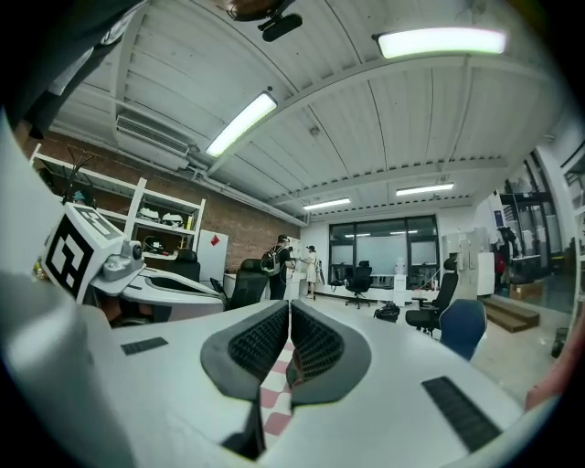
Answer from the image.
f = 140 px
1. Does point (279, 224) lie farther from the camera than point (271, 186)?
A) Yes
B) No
A
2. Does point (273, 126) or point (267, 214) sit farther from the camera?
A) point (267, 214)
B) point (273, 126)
A
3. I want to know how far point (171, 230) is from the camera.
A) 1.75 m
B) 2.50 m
A
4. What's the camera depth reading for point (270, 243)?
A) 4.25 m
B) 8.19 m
A
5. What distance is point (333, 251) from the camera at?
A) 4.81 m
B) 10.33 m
A
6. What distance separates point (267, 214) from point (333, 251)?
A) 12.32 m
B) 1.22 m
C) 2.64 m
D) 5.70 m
C
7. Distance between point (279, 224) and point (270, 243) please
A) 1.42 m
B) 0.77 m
B
